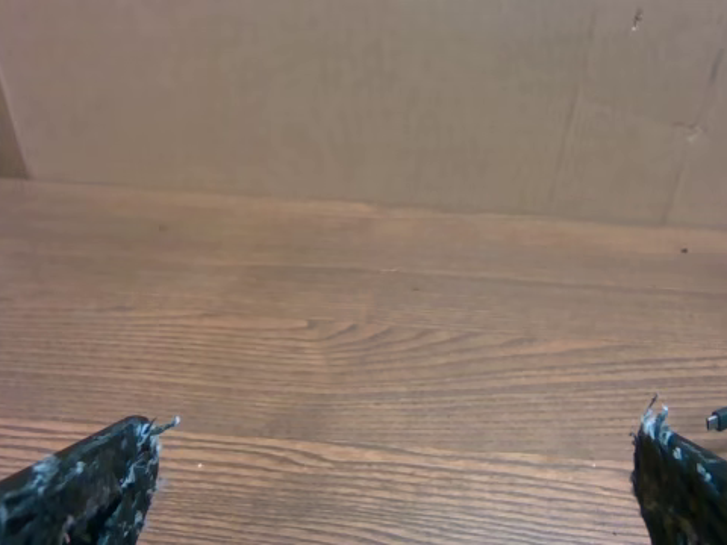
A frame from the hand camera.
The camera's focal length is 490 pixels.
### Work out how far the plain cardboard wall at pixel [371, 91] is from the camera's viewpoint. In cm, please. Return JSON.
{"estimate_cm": 56.1}

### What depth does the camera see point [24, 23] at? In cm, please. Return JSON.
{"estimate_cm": 57.2}

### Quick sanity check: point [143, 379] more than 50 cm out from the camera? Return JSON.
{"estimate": false}

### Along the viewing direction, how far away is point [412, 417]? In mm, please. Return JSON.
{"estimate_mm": 321}

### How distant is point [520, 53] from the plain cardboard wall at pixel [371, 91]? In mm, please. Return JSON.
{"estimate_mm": 168}

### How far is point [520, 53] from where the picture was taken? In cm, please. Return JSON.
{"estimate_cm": 52.2}

